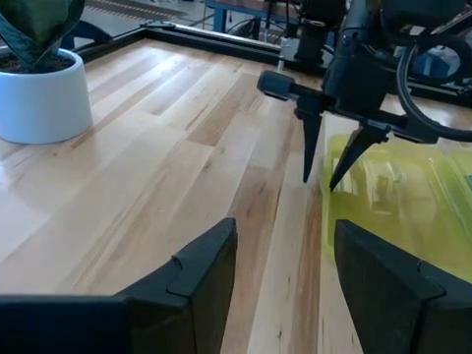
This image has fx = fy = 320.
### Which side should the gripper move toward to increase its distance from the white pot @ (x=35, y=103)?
right

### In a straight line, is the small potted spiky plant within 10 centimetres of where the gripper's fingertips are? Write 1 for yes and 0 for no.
0

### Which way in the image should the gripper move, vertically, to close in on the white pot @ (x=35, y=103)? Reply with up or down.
up

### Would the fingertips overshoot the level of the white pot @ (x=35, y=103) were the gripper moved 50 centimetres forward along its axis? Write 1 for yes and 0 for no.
1

